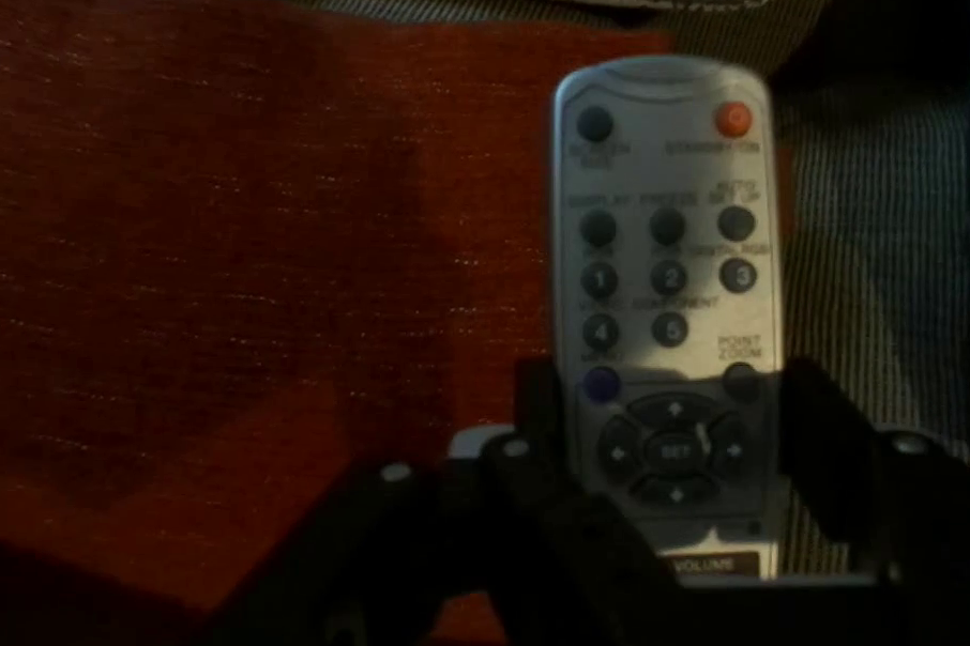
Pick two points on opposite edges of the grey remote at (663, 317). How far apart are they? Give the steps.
Real size ~ 4.7 cm
Edge pixels: (554, 320), (783, 315)
Size in the image = sqrt((783 - 554)**2 + (320 - 315)**2) = 229 px
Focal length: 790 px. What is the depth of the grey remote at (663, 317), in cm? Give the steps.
Depth = focal length * real size / size in the image = 790 * 4.7 / 229 = 16.2 cm
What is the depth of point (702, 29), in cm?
58.2
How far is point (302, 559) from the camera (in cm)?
9.8
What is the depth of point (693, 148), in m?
0.160
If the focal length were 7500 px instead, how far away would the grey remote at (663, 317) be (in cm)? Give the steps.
Depth = focal length * real size / size in the image = 7500 * 4.7 / 229 = 153.9 cm
